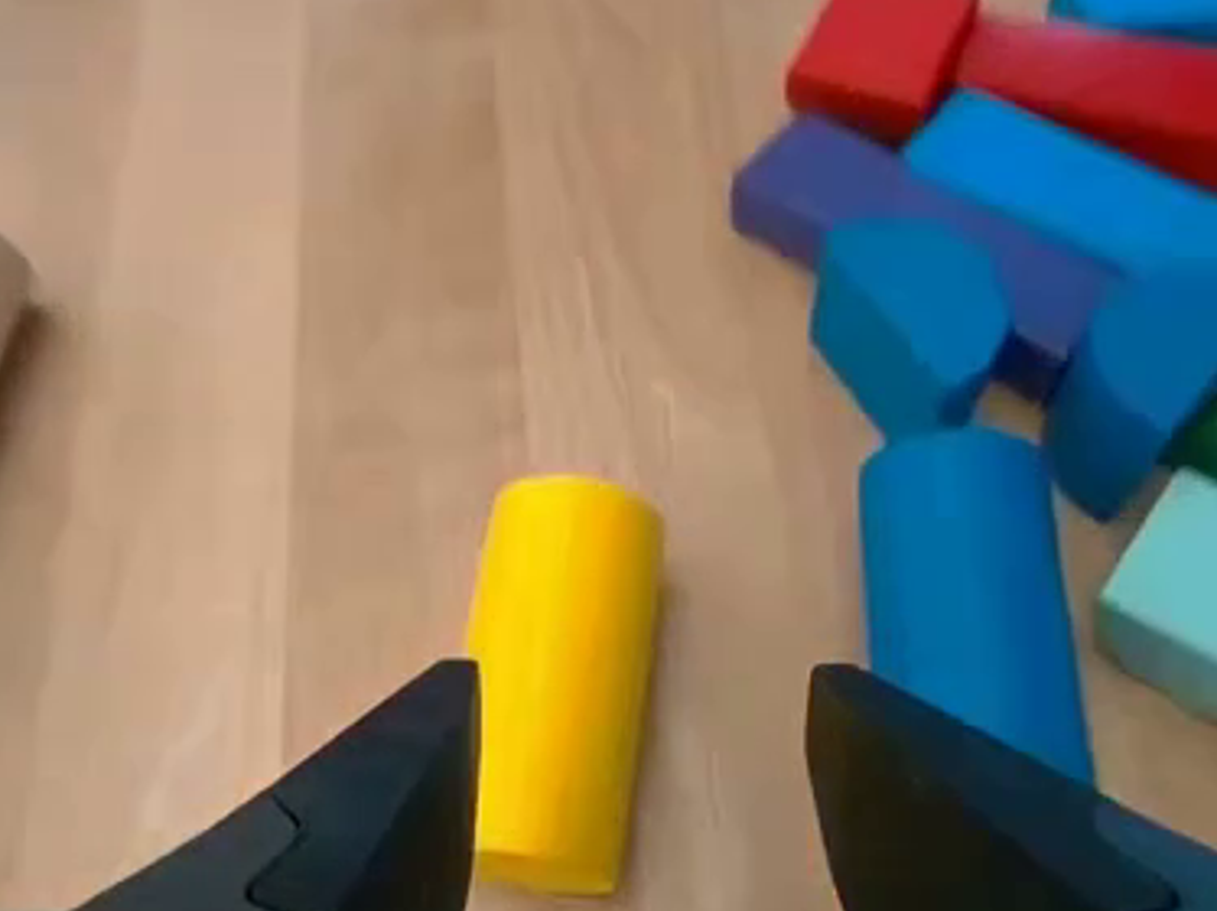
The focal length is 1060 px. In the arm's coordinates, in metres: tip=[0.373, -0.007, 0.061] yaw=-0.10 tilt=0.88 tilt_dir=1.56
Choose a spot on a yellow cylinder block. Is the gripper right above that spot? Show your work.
Yellow cylinder block: at (564, 720)
Where the gripper would land: (665, 873)
Gap right in the picture ≈ -0.014 m
Gap up in the picture ≈ 0.019 m
Picture right, in the arm's axes = (cos(yaw), sin(yaw)) = (cos(-0.10), sin(-0.10)) = (0.995, -0.100)
Picture up, in the arm's axes = (-sin(yaw), cos(yaw)) = (0.100, 0.995)
Move = gap right · picture right + gap up · picture up = -0.014 · (0.995, -0.100) + 0.019 · (0.100, 0.995) = (-0.012, 0.020) m
Goal = tip + move = (0.373, -0.007) + (-0.012, 0.020) = (0.361, 0.013) m
Length of the move = √((-0.012)² + 0.020²) = 0.023 m
Lined up (within 0.02 m)? 0.023 ≥ 0.02, so no
